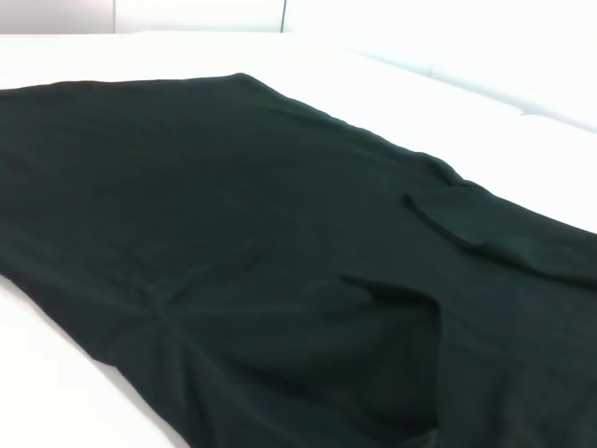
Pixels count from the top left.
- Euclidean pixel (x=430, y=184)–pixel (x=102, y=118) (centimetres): 34
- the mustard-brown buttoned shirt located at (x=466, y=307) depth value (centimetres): not found
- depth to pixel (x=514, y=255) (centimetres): 46
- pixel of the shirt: (x=261, y=252)
